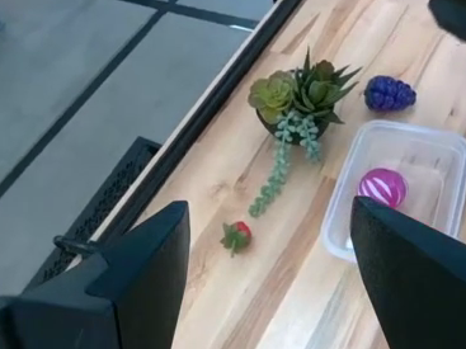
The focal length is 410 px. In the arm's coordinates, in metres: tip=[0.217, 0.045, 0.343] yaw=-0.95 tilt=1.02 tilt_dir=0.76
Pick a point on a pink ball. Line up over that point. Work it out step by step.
Pink ball: pixel (382, 185)
Where the gripper would land: below the image
Gap right in the image ≈ 0.087 m
Gap up in the image ≈ 0.180 m
Image right, in the arm's axes = (cos(yaw), sin(yaw)) = (cos(-0.95), sin(-0.95)) = (0.582, -0.813)
Image up, in the arm's axes = (-sin(yaw), cos(yaw)) = (0.813, 0.582)
Move = gap right · image right + gap up · image up = 0.087 · (0.582, -0.813) + 0.180 · (0.813, 0.582) = (0.197, 0.034) m
Target = tip + move = (0.217, 0.045) + (0.197, 0.034) = (0.414, 0.079) m
Distance to move = √(0.197² + 0.034²) = 0.200 m
Already lined up (within 0.02 m)? 0.200 ≥ 0.02, so no
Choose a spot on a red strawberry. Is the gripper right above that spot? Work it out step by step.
Red strawberry: pixel (235, 241)
Where the gripper would land: below the image
Gap right in the image ≈ -0.082 m
Gap up in the image ≈ 0.151 m
Image right, in the arm's axes = (cos(yaw), sin(yaw)) = (cos(-0.95), sin(-0.95)) = (0.582, -0.813)
Image up, in the arm's axes = (-sin(yaw), cos(yaw)) = (0.813, 0.582)
Move = gap right · image right + gap up · image up = -0.082 · (0.582, -0.813) + 0.151 · (0.813, 0.582) = (0.075, 0.155) m
Target = tip + move = (0.217, 0.045) + (0.075, 0.155) = (0.292, 0.200) m
Distance to move = √(0.075² + 0.155²) = 0.172 m
Lined up (within 0.02 m)? 0.172 ≥ 0.02, so no
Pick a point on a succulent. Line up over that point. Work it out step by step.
Succulent: pixel (272, 90)
Where the gripper would land: below the image
Gap right in the image ≈ -0.019 m
Gap up in the image ≈ 0.317 m
Image right, in the arm's axes = (cos(yaw), sin(yaw)) = (cos(-0.95), sin(-0.95)) = (0.582, -0.813)
Image up, in the arm's axes = (-sin(yaw), cos(yaw)) = (0.813, 0.582)
Move = gap right · image right + gap up · image up = -0.019 · (0.582, -0.813) + 0.317 · (0.813, 0.582) = (0.247, 0.200) m
Target = tip + move = (0.217, 0.045) + (0.247, 0.200) = (0.464, 0.245) m
Distance to move = √(0.247² + 0.200²) = 0.318 m
Already lined up (within 0.02 m)? 0.318 ≥ 0.02, so no
